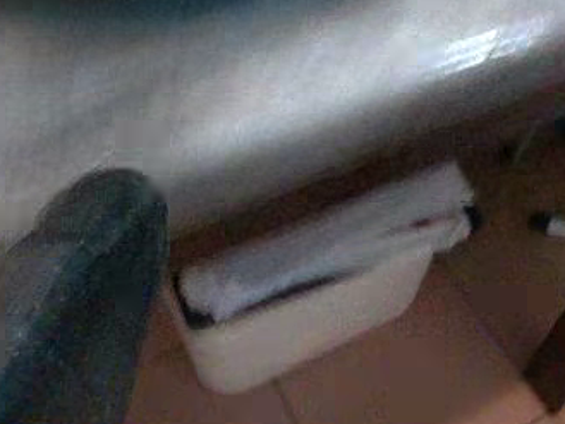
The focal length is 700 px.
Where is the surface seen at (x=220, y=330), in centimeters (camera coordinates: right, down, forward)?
(-5.9, 11.5, 69.3)

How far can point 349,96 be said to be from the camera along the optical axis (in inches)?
5.07

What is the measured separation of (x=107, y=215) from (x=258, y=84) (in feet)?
0.169

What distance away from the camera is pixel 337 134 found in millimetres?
131

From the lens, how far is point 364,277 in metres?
0.749

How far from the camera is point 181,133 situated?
0.121m

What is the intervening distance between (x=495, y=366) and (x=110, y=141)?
83.0 centimetres

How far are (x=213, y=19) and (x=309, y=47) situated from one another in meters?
0.020

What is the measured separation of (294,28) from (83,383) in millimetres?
86

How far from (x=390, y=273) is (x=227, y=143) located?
670 millimetres

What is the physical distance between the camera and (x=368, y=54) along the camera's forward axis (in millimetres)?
133

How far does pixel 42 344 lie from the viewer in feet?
0.208

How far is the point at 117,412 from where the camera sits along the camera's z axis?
0.085 meters

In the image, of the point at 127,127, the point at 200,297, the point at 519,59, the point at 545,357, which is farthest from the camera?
the point at 545,357

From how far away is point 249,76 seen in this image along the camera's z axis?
0.128m

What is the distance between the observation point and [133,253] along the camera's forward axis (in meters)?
0.087

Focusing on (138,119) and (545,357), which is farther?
(545,357)

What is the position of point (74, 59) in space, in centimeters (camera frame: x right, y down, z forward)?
(-3.8, -2.8, 12.9)

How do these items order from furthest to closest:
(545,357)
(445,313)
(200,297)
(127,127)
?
(445,313) → (545,357) → (200,297) → (127,127)

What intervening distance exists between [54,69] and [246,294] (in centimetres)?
52.6

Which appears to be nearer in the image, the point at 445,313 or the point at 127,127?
the point at 127,127

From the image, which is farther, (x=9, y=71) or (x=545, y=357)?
(x=545, y=357)

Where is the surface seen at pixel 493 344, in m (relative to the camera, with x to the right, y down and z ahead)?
(0.272, 0.170, 0.884)
